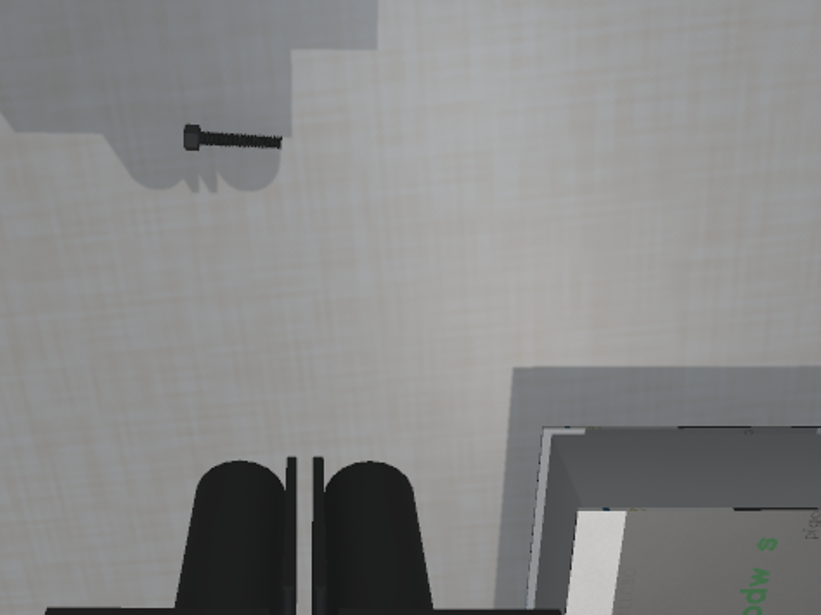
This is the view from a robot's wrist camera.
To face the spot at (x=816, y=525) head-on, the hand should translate 10 cm right and 3 cm down.
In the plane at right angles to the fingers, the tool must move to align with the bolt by 2 cm left and 4 cm up.
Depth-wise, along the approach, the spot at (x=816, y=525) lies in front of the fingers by 4 cm.
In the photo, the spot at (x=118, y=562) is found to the left of the gripper.
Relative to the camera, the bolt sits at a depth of 19 cm.
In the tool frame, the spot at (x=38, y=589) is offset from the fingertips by 7 cm left, 8 cm down and 8 cm forward.
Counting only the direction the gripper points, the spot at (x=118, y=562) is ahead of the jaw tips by 8 cm.
